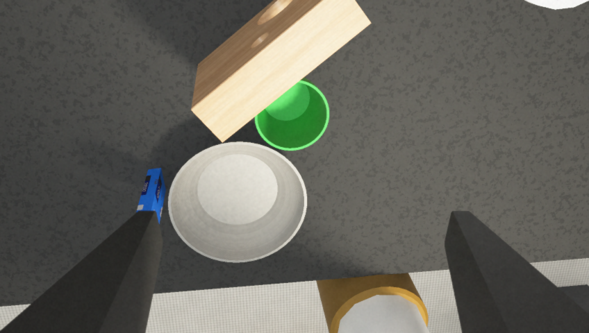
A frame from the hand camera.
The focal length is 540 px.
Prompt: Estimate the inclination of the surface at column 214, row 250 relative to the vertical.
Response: 29 degrees

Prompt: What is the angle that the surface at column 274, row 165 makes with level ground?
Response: 46 degrees

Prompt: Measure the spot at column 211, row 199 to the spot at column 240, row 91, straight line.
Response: 6 inches

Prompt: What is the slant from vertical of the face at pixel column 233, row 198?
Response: 90 degrees

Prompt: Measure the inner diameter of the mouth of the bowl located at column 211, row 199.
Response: 4 inches

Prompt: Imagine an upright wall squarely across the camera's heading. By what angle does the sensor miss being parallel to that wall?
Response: 64 degrees

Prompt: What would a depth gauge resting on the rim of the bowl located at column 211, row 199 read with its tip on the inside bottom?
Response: 1 inch

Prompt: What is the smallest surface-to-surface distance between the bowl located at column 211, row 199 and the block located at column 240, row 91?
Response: 1 inch

